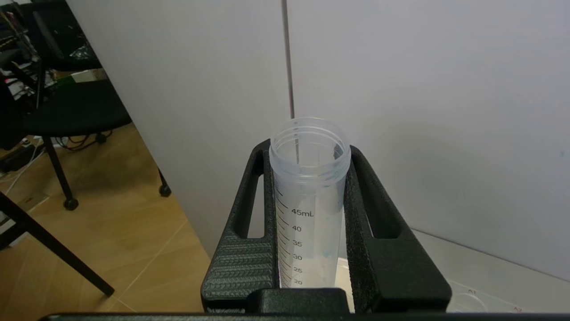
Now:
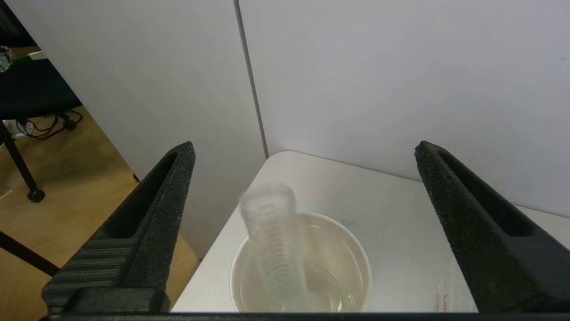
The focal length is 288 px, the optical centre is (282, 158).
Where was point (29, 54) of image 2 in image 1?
[72, 75]
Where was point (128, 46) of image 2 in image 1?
[197, 110]
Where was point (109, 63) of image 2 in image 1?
[177, 117]
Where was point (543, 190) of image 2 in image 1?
[503, 243]
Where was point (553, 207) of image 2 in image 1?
[511, 255]
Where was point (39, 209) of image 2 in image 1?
[73, 217]
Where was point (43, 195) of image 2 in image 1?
[77, 204]
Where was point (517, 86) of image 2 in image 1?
[479, 178]
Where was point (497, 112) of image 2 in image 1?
[468, 191]
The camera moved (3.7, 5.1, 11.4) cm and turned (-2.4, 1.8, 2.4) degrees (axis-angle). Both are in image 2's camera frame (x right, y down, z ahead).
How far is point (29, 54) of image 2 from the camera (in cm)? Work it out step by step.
Same point in image 1: (72, 75)
Lens distortion: small
Corrected for the turn = (72, 75) rotated by (2.4, -1.8, -2.4) degrees = (51, 69)
Parallax in x = 51 - 29 = 22 px
Pixels from centre = 51 - 282 = -231 px
Depth = (focal length * move right - pixels from centre * move ahead) / parallax = (288 * 3.7 - (-231) * 11.4) / 22 = (1065.6 - (-2633.4)) / 22 = 3699 / 22 = 168.1 cm
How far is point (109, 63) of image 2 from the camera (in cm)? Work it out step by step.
Same point in image 1: (177, 117)
Lens distortion: small
Corrected for the turn = (177, 117) rotated by (2.4, -1.8, -2.4) degrees = (164, 109)
Parallax in x = 164 - 109 = 55 px
Pixels from centre = 164 - 282 = -118 px
Depth = (focal length * move right - pixels from centre * move ahead) / parallax = (288 * 3.7 - (-118) * 11.4) / 55 = (1065.6 - (-1345.2)) / 55 = 2410.8 / 55 = 43.8 cm
